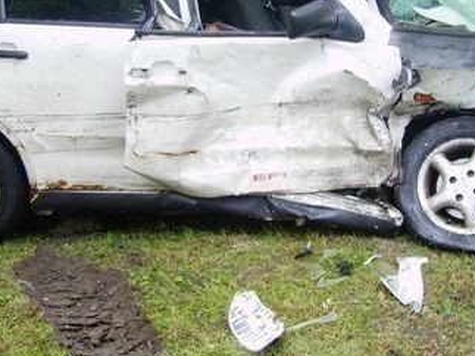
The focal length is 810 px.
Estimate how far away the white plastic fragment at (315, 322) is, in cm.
352.3
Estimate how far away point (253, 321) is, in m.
3.438
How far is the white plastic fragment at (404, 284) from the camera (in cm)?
371.5
